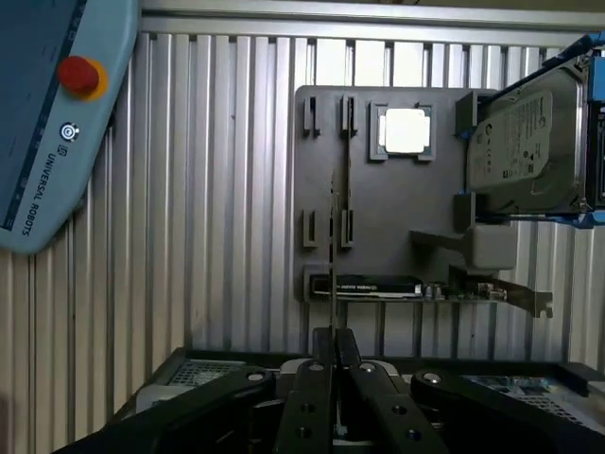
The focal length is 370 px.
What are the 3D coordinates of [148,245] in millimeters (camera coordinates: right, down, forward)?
(-155, 14, 377)

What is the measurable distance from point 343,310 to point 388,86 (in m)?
0.232

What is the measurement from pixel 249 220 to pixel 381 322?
0.566 ft

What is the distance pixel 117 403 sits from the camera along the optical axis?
381 mm

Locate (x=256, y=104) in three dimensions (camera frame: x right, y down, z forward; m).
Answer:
(-0.046, -0.128, 0.376)

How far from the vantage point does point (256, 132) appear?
377 mm

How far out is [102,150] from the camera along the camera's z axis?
0.375m

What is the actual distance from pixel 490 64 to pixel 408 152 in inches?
5.23

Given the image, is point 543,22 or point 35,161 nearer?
point 35,161

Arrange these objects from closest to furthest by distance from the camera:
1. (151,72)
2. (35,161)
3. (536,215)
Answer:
1. (536,215)
2. (35,161)
3. (151,72)

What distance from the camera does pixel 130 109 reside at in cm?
37.3

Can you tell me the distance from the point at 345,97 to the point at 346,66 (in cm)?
5.4

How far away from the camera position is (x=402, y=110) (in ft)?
1.177

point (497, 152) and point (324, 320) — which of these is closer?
point (497, 152)

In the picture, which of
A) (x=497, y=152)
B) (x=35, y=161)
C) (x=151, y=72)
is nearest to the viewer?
(x=497, y=152)

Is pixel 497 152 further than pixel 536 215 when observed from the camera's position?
Yes

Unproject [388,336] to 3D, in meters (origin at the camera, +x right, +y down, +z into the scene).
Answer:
(0.091, 0.109, 0.387)

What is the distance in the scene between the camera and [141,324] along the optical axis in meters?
0.379

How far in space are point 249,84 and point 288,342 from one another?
0.877ft

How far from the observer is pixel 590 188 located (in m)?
0.228

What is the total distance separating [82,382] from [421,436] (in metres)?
0.413

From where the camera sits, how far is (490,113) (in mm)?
328

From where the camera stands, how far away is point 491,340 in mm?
390
